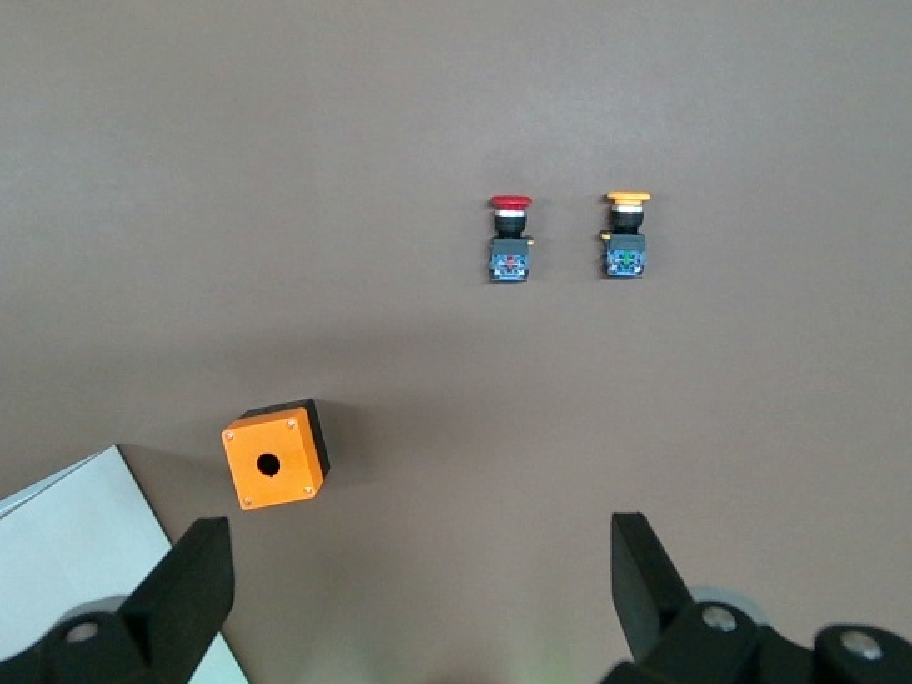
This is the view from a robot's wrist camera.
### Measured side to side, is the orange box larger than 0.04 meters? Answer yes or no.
Yes

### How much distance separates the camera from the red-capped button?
0.588 meters

